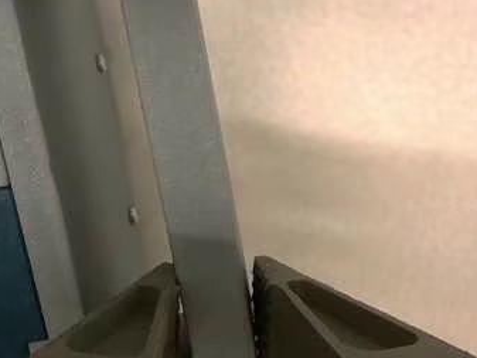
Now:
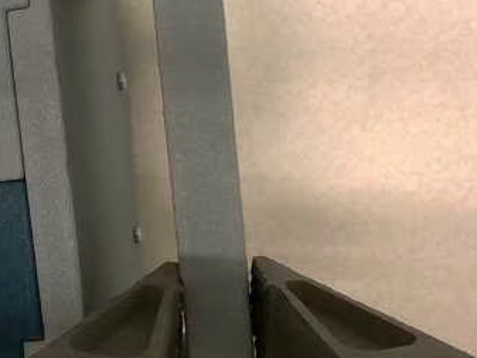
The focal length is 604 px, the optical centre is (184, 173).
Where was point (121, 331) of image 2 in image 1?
on the gripper
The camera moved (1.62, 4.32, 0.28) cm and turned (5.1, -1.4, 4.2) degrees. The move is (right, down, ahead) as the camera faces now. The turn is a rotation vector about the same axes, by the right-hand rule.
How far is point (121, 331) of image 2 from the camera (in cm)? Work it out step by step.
In image 1: it moves with the camera, so can't triangulate
Depth ~ 9.5 cm
